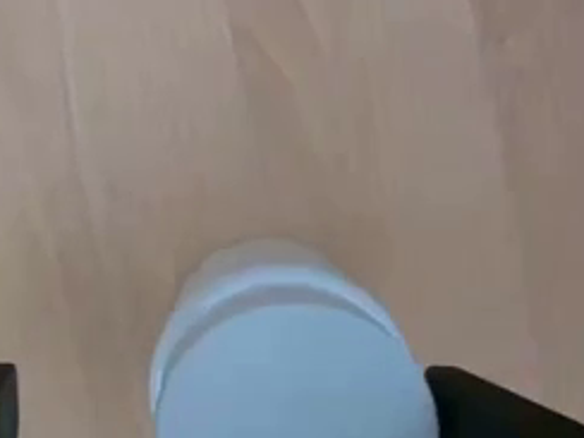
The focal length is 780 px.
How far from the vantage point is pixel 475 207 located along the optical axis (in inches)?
6.70

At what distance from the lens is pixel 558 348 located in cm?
17.3

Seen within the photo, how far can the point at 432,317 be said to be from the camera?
0.559ft

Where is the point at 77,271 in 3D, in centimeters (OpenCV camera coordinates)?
(-4.6, 1.1, 16.2)

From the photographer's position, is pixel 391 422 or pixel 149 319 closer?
pixel 391 422

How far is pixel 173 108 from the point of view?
0.163m

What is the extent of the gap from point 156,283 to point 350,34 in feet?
0.213

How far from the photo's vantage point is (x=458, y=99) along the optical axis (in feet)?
0.554

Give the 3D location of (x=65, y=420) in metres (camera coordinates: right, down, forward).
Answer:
(-0.050, 0.044, 0.163)

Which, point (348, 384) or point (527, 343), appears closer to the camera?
point (348, 384)

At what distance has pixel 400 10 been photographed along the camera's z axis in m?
0.167

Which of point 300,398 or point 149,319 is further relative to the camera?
point 149,319

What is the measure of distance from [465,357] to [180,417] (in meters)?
0.091

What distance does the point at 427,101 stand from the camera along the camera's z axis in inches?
6.62

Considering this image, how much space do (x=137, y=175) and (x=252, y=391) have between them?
0.079m

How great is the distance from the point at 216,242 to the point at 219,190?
0.036 feet

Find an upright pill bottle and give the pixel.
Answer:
[293, 436]

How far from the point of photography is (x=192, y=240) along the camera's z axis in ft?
0.539
